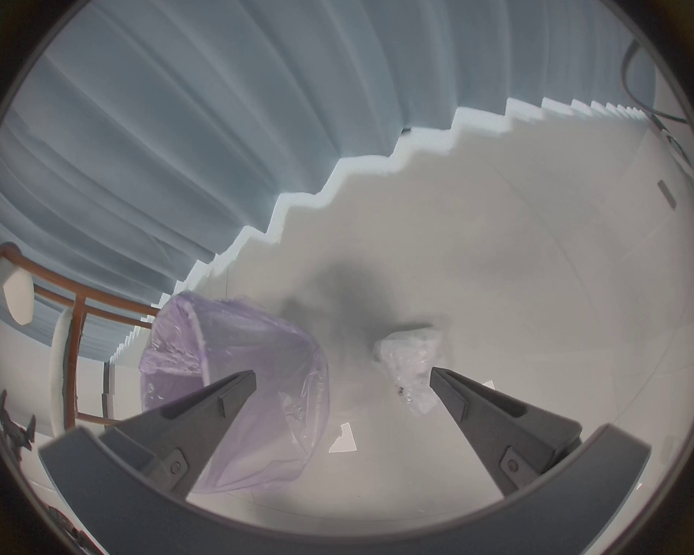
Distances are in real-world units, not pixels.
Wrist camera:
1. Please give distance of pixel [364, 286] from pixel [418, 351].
6 in.
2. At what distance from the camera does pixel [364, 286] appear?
14 in.
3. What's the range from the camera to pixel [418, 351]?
9 in.
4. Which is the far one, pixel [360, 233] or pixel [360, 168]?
Pixel [360, 168].
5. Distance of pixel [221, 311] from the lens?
7 in.
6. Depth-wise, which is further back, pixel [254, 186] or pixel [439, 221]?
Pixel [254, 186].
